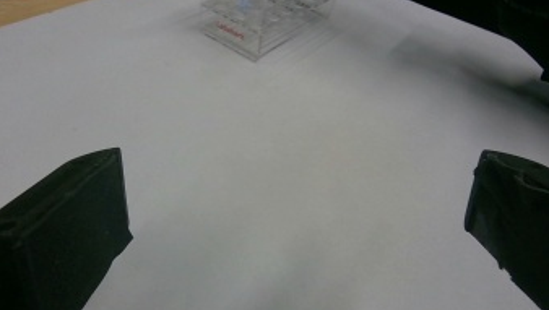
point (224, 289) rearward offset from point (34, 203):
138 mm
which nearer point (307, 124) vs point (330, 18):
point (307, 124)
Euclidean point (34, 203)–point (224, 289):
155 mm
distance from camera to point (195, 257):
211 mm
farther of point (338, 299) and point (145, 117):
point (145, 117)
